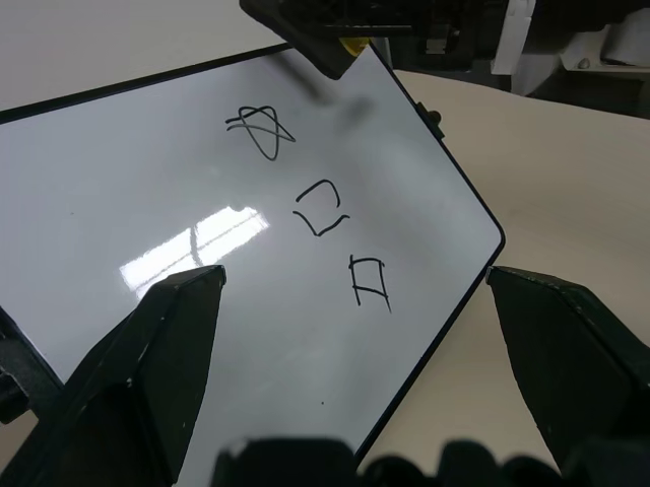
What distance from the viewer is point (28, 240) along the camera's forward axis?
0.145m

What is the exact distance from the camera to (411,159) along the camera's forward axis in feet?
0.943

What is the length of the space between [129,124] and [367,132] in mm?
149

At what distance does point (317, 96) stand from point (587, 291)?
0.214 m

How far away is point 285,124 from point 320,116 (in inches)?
1.13

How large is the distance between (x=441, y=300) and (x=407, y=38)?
0.494ft

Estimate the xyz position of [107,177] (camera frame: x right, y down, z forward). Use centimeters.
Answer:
(-9.0, -2.9, 16.8)

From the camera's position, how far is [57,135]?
16.4cm

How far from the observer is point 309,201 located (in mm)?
222

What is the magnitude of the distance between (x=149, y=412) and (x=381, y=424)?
0.157m

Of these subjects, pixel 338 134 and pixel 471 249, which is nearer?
pixel 338 134

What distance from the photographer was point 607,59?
0.174m

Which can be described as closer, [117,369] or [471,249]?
[117,369]

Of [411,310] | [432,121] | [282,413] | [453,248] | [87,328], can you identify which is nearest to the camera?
[87,328]

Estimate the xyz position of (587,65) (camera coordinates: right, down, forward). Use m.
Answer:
(0.121, -0.082, 0.180)

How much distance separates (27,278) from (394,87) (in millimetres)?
267

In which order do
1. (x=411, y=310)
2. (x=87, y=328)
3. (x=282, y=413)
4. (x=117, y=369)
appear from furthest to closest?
(x=411, y=310), (x=282, y=413), (x=87, y=328), (x=117, y=369)

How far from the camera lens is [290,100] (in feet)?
0.795

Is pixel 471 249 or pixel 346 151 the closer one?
pixel 346 151

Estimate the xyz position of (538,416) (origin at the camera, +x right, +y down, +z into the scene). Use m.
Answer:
(0.044, 0.035, 0.081)

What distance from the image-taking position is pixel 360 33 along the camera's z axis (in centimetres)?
19.1

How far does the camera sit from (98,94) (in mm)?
180

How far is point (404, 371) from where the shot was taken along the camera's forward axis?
0.215 meters
